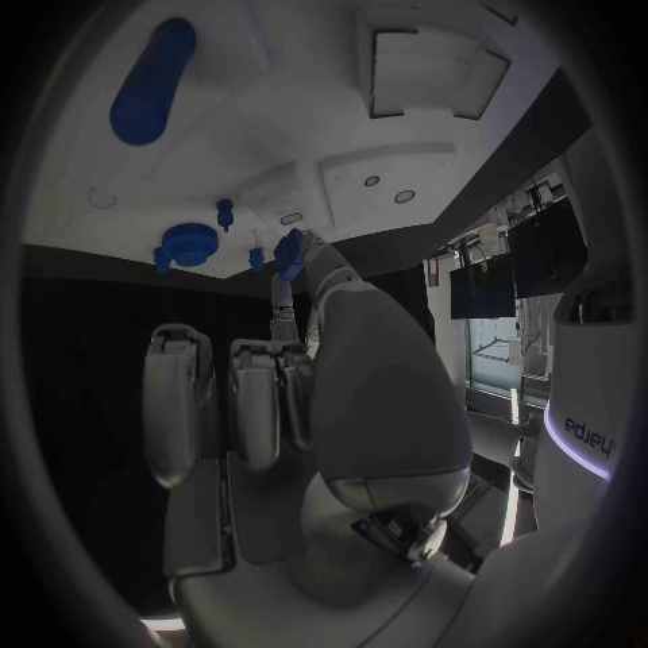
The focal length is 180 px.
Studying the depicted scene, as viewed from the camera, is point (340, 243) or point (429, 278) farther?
point (429, 278)

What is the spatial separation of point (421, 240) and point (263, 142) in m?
0.368

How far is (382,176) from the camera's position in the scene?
12.9 centimetres

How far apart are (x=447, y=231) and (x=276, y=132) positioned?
1.177 feet

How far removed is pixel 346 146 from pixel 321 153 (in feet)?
0.058

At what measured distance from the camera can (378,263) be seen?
0.504 metres

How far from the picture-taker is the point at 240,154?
92mm

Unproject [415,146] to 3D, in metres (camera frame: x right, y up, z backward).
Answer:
(0.072, 0.108, -0.102)

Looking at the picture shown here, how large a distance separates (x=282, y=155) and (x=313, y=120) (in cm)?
3.1

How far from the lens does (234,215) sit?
0.153m

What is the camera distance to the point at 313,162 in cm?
11.6

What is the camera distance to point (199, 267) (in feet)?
0.803

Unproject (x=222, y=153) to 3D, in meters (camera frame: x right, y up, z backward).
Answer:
(-0.062, 0.086, -0.086)

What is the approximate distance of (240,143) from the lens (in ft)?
0.277

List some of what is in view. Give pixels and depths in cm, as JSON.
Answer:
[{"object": "blue gear", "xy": [188, 246], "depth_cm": 14.6}]

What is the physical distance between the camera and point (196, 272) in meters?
0.256

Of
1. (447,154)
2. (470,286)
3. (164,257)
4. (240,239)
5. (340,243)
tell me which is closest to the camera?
(447,154)

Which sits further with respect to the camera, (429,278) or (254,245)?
(429,278)
